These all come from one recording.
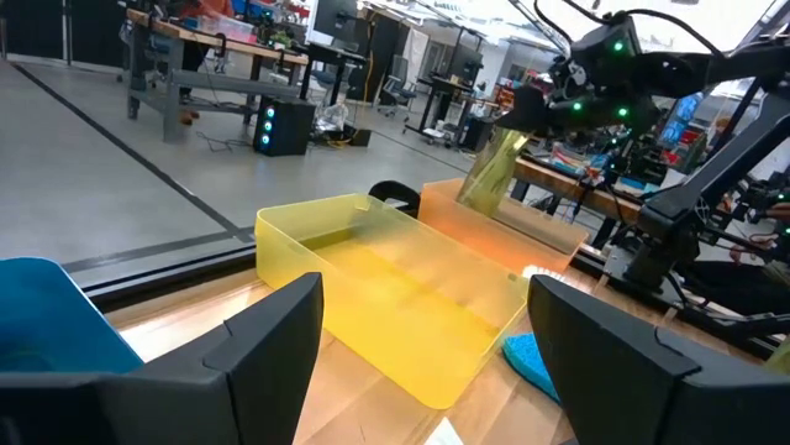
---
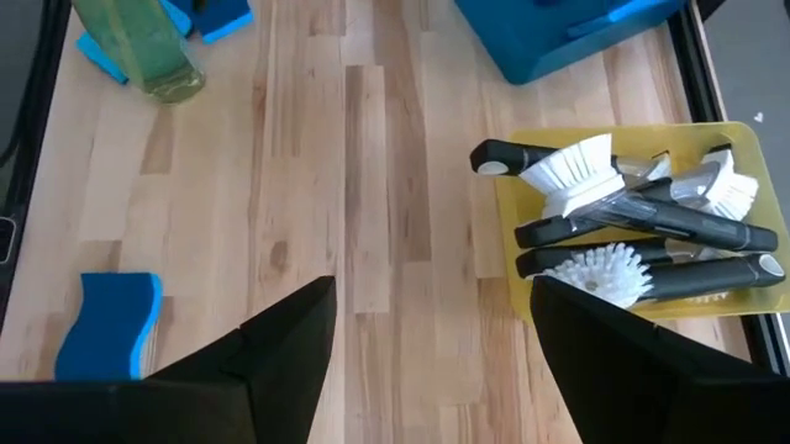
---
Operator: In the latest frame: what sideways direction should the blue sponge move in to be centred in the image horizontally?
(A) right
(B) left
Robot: A
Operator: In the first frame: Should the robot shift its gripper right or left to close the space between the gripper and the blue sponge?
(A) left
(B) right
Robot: B
